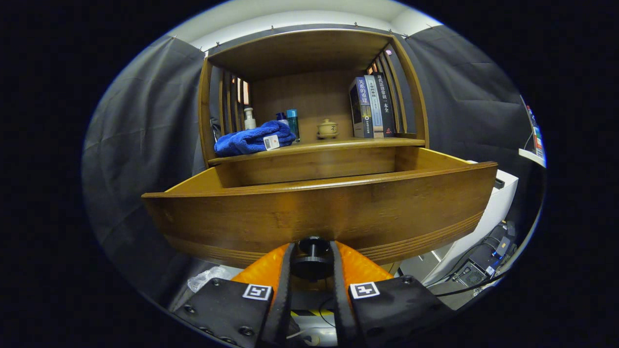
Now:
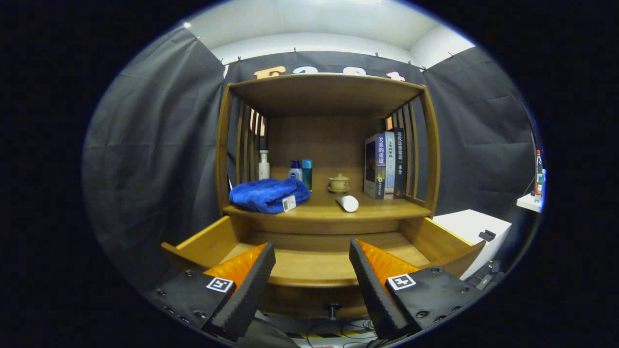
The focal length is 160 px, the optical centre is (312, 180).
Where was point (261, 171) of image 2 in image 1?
[247, 127]
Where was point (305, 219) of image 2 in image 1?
[287, 151]
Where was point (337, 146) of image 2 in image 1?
[321, 98]
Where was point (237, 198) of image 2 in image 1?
[220, 146]
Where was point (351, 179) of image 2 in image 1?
[339, 124]
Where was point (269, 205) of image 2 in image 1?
[249, 142]
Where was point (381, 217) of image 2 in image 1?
[371, 144]
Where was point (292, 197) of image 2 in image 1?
[274, 136]
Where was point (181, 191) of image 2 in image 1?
[177, 170]
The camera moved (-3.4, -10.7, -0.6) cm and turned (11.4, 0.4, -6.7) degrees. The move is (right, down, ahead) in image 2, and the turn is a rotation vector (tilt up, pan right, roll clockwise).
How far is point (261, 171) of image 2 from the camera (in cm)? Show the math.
Same point in image 1: (247, 127)
Lens distortion: too large to triangulate
Depth by eye: about 60.1 cm
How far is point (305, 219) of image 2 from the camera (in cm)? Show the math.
Same point in image 1: (287, 151)
Lens distortion: too large to triangulate
Depth by eye: about 35.2 cm
